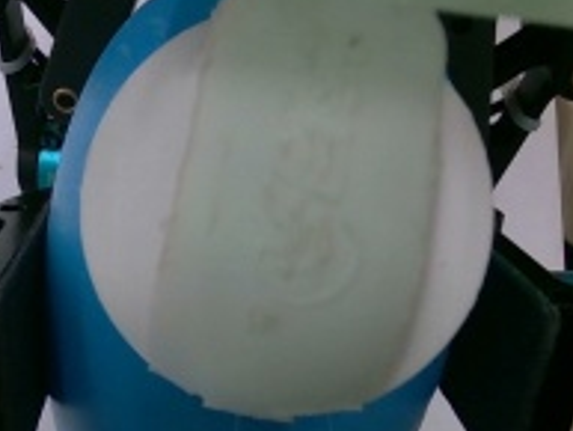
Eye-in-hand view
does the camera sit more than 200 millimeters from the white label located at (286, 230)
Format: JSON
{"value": false}
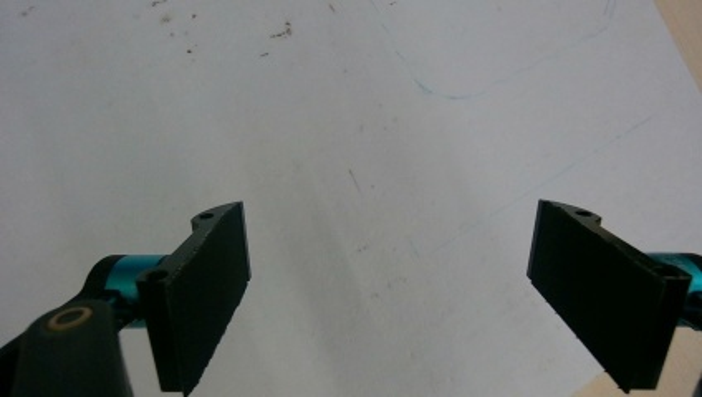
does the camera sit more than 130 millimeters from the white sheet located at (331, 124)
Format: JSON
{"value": true}
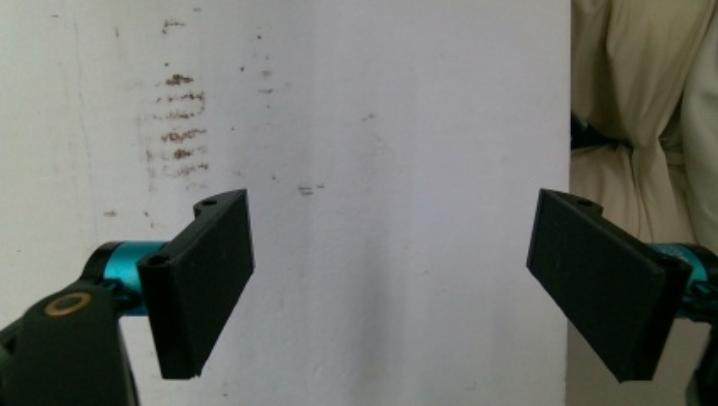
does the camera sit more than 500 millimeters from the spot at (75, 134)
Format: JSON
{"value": false}
